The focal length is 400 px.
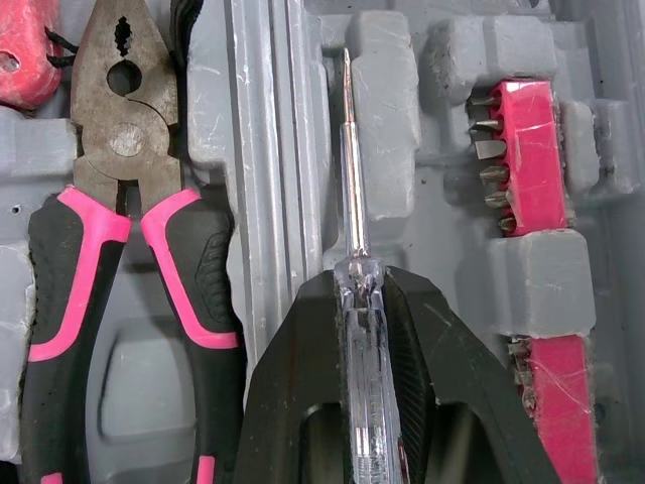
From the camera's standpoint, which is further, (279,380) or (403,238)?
(403,238)

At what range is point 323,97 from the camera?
10.9cm

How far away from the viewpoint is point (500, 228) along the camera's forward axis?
0.395 feet

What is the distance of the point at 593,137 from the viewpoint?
121 millimetres

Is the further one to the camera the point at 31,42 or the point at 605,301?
the point at 605,301

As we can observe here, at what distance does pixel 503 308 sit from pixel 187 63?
11.2 cm

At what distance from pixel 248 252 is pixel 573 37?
0.414 ft

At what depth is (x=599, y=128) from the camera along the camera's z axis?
12.5cm

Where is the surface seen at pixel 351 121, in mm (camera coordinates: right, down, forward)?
(7, -33, 109)

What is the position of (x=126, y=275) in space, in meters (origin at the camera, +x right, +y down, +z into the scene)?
(-0.053, 0.009, 0.105)

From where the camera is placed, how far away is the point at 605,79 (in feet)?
0.416

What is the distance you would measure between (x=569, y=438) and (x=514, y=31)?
0.119m

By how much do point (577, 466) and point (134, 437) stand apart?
0.122m

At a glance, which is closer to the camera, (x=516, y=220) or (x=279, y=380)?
(x=279, y=380)

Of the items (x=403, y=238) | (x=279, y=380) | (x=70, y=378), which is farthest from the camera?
(x=403, y=238)

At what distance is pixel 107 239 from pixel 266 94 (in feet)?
0.179

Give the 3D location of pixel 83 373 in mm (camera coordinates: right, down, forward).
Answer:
(-59, 32, 96)

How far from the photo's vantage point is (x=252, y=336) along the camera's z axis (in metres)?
0.099

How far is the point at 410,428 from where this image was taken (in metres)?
0.068

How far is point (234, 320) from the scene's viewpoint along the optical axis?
10.2 cm

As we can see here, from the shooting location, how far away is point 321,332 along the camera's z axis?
73 millimetres

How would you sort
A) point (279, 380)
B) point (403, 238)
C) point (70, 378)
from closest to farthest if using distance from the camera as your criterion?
1. point (279, 380)
2. point (70, 378)
3. point (403, 238)

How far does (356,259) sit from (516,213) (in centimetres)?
5.3
